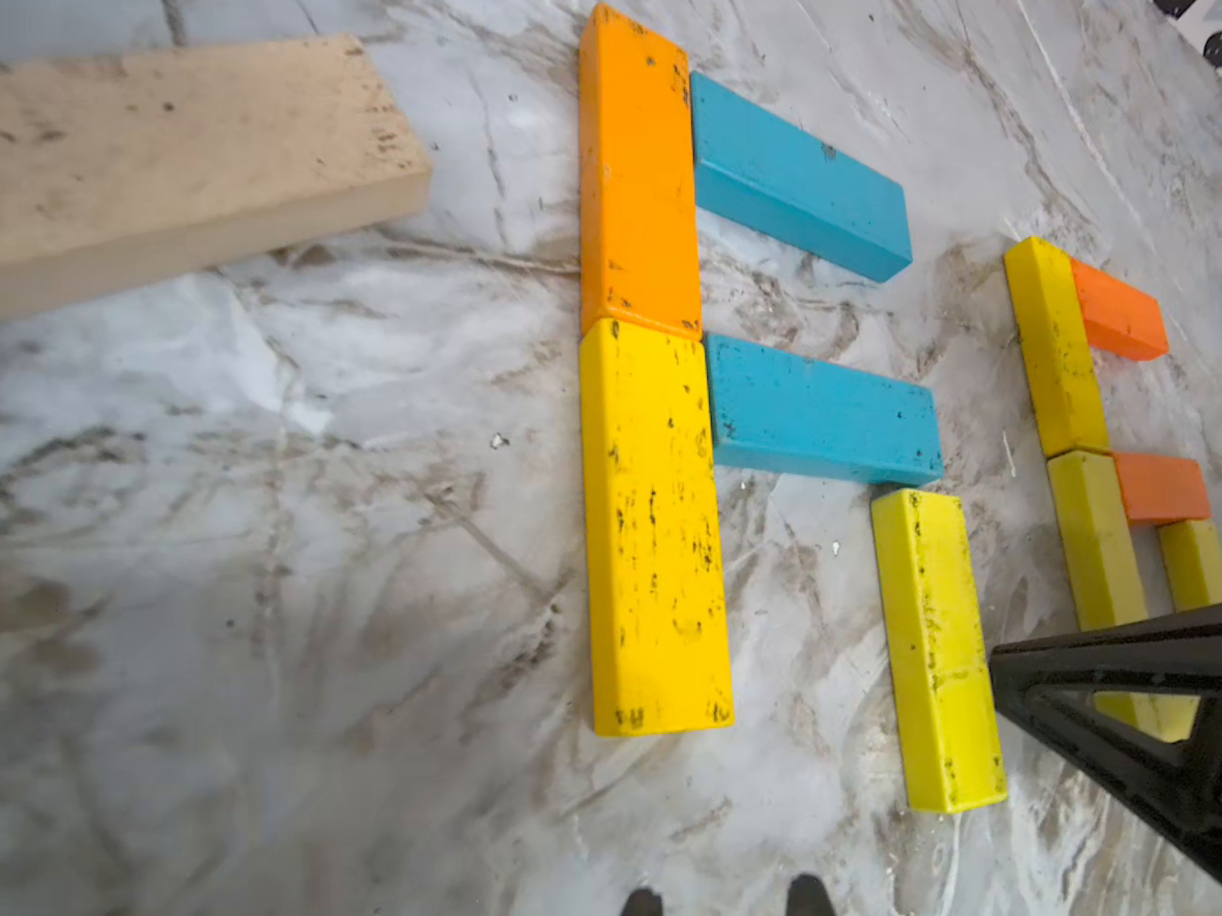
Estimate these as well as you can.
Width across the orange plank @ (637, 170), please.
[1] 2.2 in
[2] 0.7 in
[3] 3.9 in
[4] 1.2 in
[4] 1.2 in

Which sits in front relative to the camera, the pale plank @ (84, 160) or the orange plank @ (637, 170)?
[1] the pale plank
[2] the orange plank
[1] the pale plank

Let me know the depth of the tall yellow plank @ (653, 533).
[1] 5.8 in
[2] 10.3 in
[1] 5.8 in

